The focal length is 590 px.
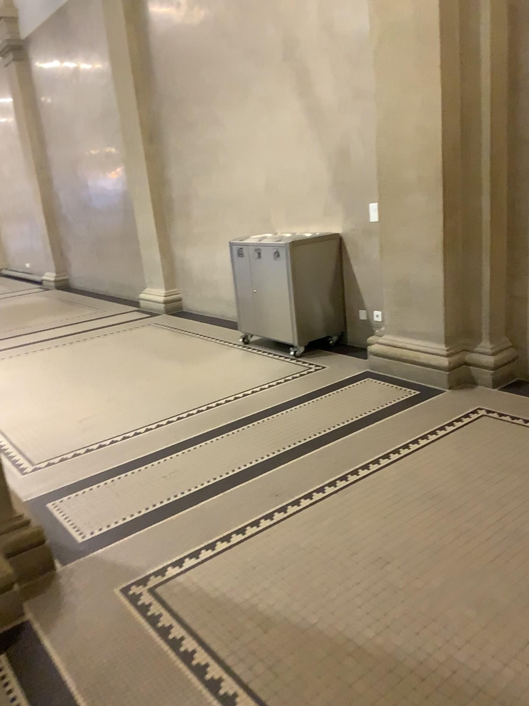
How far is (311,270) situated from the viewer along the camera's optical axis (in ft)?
16.1

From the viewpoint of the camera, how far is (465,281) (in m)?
3.99

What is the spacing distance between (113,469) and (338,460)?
1271mm

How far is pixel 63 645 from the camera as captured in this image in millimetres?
2029

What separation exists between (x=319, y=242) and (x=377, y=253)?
0.64 metres

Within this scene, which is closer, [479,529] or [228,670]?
[228,670]

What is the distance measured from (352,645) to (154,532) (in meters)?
1.10

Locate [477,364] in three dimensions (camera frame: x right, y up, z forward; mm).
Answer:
(1457, -128, 3998)

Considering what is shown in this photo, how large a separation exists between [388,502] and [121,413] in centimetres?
217

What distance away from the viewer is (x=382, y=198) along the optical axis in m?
4.23

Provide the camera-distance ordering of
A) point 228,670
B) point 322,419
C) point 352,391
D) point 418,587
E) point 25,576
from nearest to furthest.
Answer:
1. point 228,670
2. point 418,587
3. point 25,576
4. point 322,419
5. point 352,391

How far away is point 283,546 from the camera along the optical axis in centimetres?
247

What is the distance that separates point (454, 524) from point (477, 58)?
2848mm

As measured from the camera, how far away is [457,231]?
3.91 meters

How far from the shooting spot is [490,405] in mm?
3662

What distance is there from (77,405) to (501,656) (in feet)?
11.2

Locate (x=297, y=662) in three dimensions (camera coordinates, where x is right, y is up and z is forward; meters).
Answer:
(0.11, -1.00, 1.85)

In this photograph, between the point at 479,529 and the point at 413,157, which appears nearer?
the point at 479,529

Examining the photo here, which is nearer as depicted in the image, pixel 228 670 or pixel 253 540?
pixel 228 670

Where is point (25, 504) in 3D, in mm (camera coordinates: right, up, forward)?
(-1138, -760, 2793)

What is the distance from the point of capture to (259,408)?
4004mm

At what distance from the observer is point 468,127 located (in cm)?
376

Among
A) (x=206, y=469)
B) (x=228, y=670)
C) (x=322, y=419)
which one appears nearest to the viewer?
(x=228, y=670)
